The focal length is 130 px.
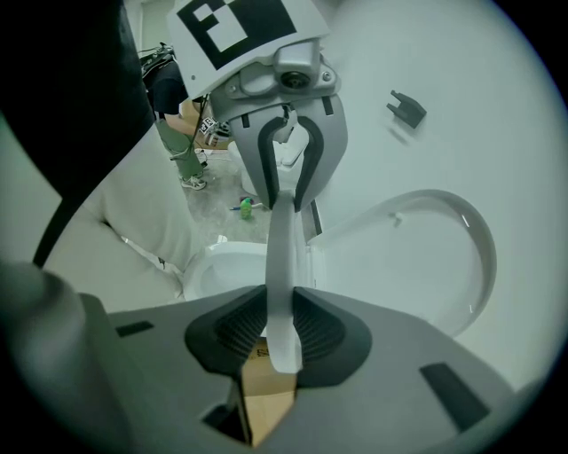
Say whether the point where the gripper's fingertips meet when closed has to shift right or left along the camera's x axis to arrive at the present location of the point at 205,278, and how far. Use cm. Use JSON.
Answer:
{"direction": "left", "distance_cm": 33.4}

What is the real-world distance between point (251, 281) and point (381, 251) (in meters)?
0.63

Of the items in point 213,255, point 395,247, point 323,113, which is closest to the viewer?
point 323,113

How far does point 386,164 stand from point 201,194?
1.38 metres

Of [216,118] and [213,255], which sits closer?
[216,118]

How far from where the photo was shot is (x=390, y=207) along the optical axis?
29.5 cm

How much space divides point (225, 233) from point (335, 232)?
32.30 inches

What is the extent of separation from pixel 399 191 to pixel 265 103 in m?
0.65

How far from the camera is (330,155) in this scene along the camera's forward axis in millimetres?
108

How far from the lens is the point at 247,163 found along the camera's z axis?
0.389ft

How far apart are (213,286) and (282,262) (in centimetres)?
61.9

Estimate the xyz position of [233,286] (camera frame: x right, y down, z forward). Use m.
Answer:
(-0.270, 0.352, 0.675)

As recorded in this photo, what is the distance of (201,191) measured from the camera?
1123mm

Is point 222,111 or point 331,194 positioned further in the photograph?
point 331,194

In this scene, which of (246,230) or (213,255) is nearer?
(213,255)

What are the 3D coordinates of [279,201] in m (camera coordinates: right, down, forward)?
(-0.004, -0.022, 0.137)

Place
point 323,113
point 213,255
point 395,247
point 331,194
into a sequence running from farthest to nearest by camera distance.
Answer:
1. point 331,194
2. point 213,255
3. point 395,247
4. point 323,113

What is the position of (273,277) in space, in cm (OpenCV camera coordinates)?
(-0.8, 4.6, 11.0)

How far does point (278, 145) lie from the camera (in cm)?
104.6

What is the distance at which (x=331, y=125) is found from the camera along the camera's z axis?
0.09 metres

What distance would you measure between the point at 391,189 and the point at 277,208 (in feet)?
2.12

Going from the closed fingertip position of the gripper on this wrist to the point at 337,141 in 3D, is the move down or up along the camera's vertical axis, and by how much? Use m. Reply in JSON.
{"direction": "up", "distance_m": 0.123}

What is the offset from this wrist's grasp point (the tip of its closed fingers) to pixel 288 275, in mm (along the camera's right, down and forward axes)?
(12, -8, 4)

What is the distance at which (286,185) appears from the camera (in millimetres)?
1135

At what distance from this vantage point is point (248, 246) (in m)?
0.55

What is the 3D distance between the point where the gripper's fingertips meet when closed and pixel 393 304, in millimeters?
331

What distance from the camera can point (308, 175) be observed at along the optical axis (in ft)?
0.40
